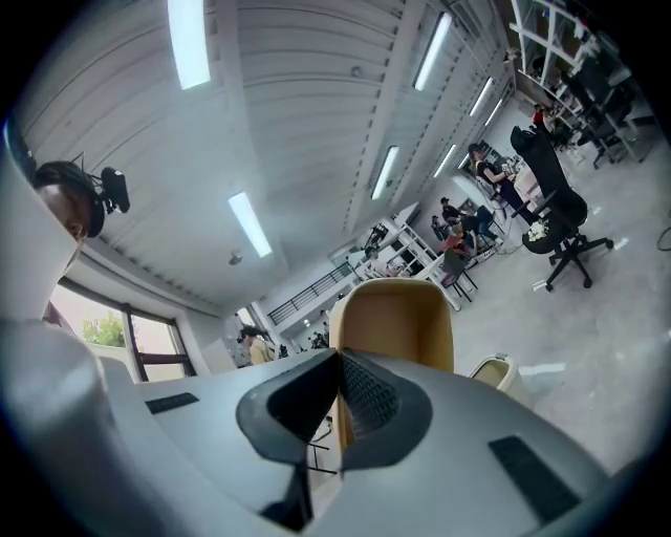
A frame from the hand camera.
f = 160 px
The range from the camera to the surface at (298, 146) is 161.7 cm.
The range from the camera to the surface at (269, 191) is 189.2 cm.
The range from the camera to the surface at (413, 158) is 323.7 cm.
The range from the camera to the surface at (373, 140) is 208.3 cm.
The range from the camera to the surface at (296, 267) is 373.6 cm.
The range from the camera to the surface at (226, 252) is 213.3 cm.
